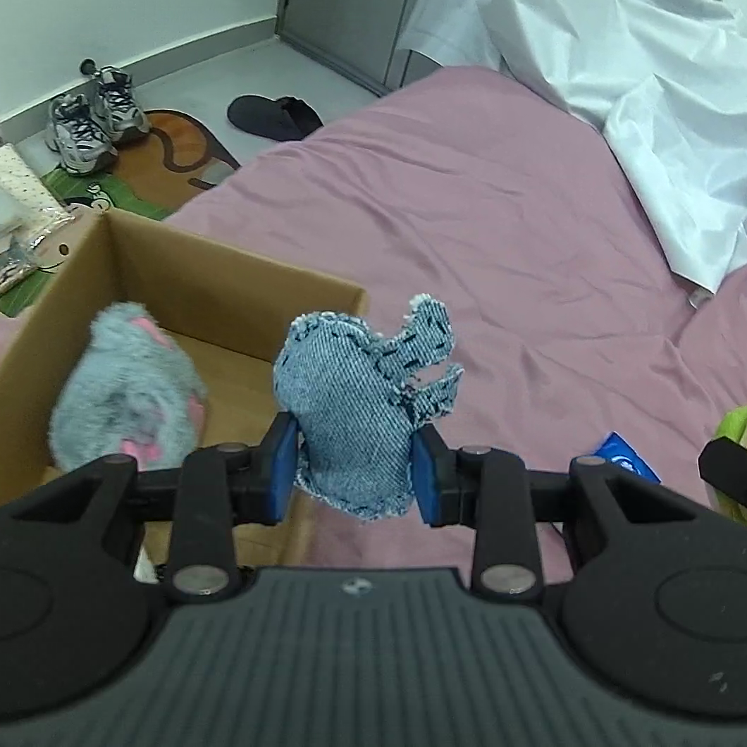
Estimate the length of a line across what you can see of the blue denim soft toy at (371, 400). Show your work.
Actual size ≈ 5.6 cm
Edge pixels: (358, 318), (390, 515)
Apparent size = √((390 - 358)² + (515 - 318)²) = 200 px
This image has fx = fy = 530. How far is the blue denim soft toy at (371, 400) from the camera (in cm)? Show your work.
Depth = focal length · actual size / apparent size = 530 · 5.6 / 200 = 14.8 cm
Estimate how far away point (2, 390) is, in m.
0.202
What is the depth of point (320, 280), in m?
0.263
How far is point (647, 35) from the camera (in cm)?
61.7
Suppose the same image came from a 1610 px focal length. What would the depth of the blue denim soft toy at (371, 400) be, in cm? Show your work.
Depth = focal length · actual size / apparent size = 1610 · 5.6 / 200 = 45.1 cm
